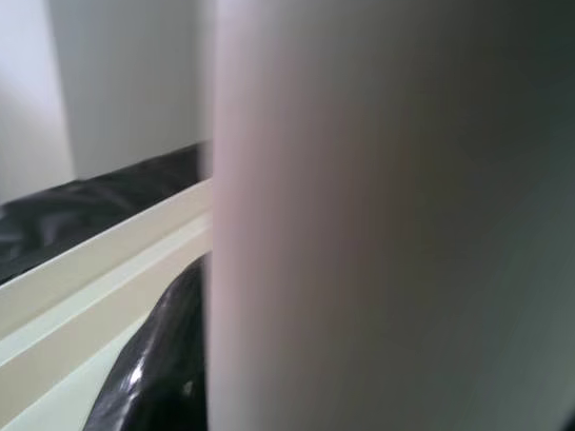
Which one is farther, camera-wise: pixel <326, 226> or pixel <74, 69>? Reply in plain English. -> The more distant is pixel <74, 69>.
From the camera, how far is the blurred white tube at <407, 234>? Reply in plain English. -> 5.0 cm, roughly.
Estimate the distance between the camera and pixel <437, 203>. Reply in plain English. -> Somewhere near 4.8 cm.
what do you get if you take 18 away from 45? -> 45 minus 18 is 27.
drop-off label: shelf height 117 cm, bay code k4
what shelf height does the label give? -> 117 cm
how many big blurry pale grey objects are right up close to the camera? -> there's one.
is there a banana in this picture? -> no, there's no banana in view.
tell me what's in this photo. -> a blurry pale grey object fills much of the view up close, with shiny black plastic-looking material and a cream-coloured ledge or rim behind it on the left.
